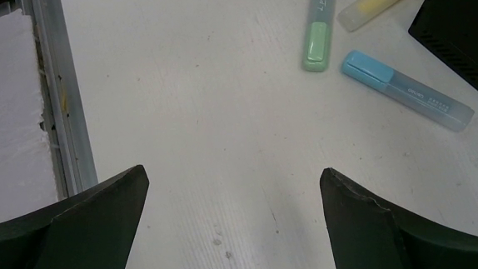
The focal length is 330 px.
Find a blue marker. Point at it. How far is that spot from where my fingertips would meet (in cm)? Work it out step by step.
Where the fingertips would meet: at (232, 176), depth ≈ 14.9 cm
Blue marker: at (428, 102), depth ≈ 28.0 cm
Forward = object depth - fingertip depth = 28.0 - 14.9 = 13.1 cm
Right of the fingertips ≈ 16.4 cm
Down from the fingertips ≈ -4.9 cm
Distance = sqrt(forward^2 + right^2 + down^2) = sqrt(13.1^2 + 16.4^2 + (-4.9)^2) = 21.6 cm
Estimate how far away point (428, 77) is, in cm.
29.8
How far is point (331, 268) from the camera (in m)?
0.273
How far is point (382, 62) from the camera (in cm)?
30.7
